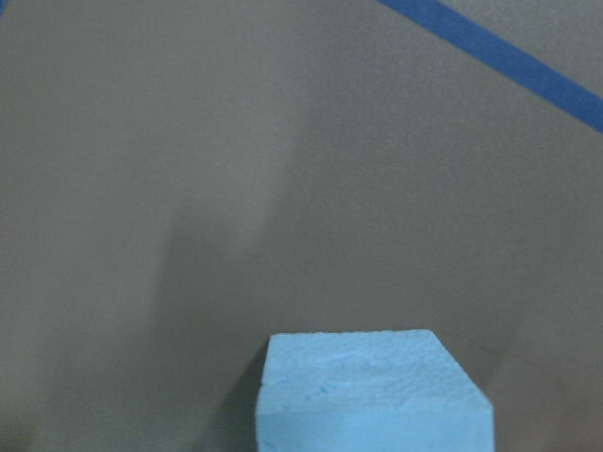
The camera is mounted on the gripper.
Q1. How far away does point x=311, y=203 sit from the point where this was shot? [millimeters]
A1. 165mm

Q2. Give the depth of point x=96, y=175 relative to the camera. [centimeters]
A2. 16.5cm

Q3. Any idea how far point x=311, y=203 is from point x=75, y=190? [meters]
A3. 0.085m

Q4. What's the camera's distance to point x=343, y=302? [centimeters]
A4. 16.9cm

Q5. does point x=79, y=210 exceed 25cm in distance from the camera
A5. No

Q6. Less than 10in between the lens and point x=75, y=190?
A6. Yes

